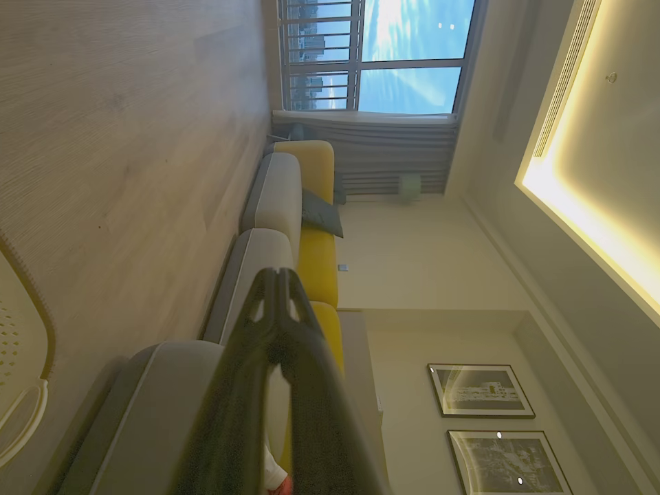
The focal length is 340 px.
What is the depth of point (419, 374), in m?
2.537
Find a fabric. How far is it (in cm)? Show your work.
Pixel: (387, 145)
Endpoints: (364, 193), (365, 113)
Span in the image = √((365 - 364)² + (193 - 113)²) = 80 px
Real span ≈ 92.6 cm
Depth = focal length · real span / span in the image = 340 · 92.6 / 80 = 393.5 cm
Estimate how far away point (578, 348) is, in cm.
236.9
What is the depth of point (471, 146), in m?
3.815
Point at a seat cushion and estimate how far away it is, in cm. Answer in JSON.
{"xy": [317, 263], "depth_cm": 262.1}
